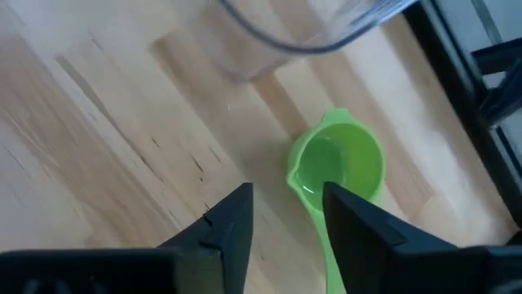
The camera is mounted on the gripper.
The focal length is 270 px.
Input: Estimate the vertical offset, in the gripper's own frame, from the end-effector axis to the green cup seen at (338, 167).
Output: Move the gripper 3.2 centimetres down.
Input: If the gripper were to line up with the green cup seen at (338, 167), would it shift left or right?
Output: Right for the green cup seen at (338, 167).
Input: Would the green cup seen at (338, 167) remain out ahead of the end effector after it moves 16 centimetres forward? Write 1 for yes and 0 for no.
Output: 0
